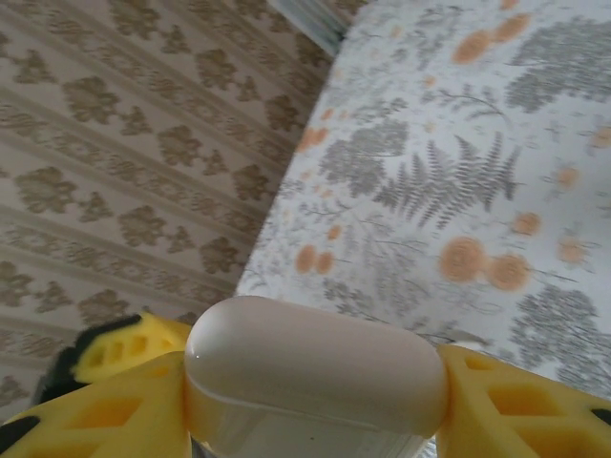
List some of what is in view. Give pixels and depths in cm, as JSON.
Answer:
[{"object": "white pebble-shaped charging case", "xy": [315, 367], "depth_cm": 7.2}]

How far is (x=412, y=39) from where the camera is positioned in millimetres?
484

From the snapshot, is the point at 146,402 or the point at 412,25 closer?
the point at 146,402

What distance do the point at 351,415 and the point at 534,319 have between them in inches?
9.18

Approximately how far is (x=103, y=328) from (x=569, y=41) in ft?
1.31

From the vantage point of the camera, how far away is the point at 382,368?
0.242 feet

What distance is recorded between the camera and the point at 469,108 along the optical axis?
36.7 centimetres

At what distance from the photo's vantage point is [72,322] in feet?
1.80

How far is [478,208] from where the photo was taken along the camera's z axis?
1.043 ft

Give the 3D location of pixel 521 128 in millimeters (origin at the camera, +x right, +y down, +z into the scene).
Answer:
(182, -85, 314)

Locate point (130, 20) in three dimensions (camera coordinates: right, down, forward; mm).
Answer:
(-260, -305, 539)

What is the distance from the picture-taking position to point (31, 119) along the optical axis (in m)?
0.49

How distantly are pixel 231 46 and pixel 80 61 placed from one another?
23.0cm

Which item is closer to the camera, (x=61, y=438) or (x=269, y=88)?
(x=61, y=438)

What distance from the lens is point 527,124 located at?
0.31 metres

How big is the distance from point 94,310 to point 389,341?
60.1cm

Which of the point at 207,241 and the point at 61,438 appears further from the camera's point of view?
the point at 207,241

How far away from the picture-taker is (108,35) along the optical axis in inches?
20.74
